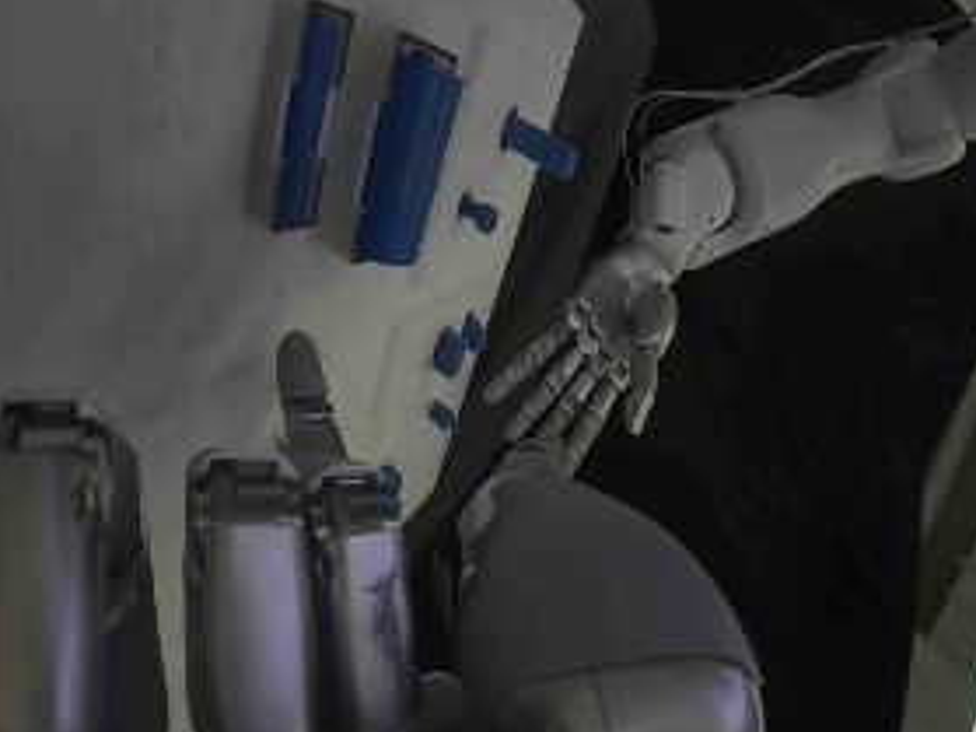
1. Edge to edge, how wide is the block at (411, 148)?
2.7 cm.
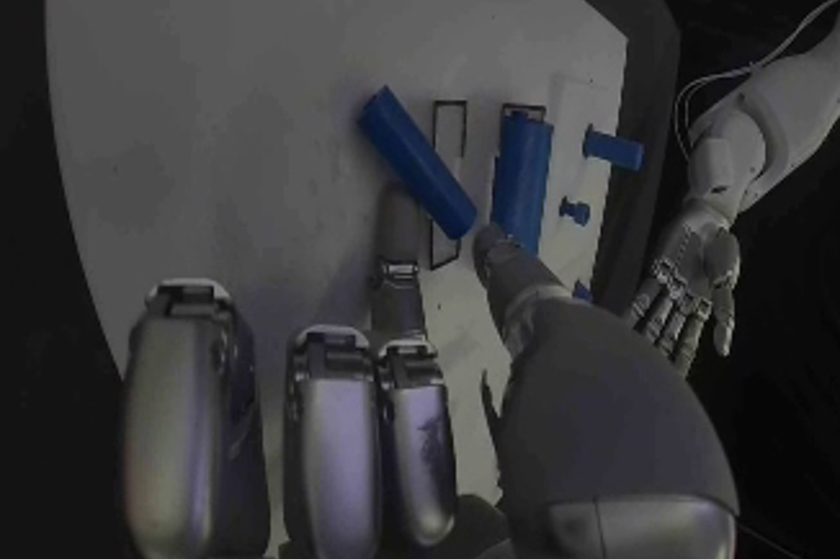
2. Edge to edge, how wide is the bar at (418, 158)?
1.7 cm.
